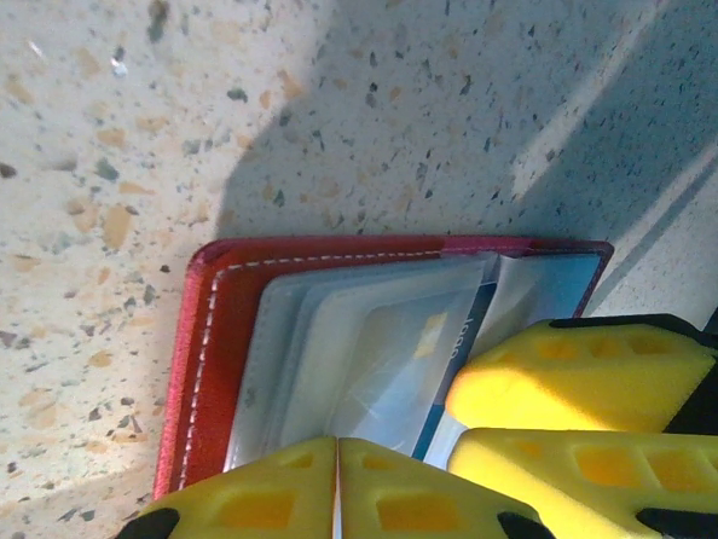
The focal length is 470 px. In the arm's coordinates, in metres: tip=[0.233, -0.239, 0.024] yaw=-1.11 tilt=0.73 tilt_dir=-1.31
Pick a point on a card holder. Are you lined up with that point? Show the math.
Card holder: pixel (216, 351)
Going straight down, the gripper lands at: (293, 417)
Error right in the image ≈ -0.015 m
Error up in the image ≈ 0.032 m
Image right, in the arm's axes = (cos(yaw), sin(yaw)) = (cos(-1.11), sin(-1.11)) = (0.445, -0.896)
Image up, in the arm's axes = (-sin(yaw), cos(yaw)) = (0.896, 0.445)
Move = error right × image right + error up × image up = -0.015 × (0.445, -0.896) + 0.032 × (0.896, 0.445) = (0.022, 0.028) m
Target = tip + move = (0.233, -0.239) + (0.022, 0.028) = (0.255, -0.211) m
Length of the move = √(0.022² + 0.028²) = 0.036 m
Lined up (within 0.02 m)? 0.036 ≥ 0.02, so no
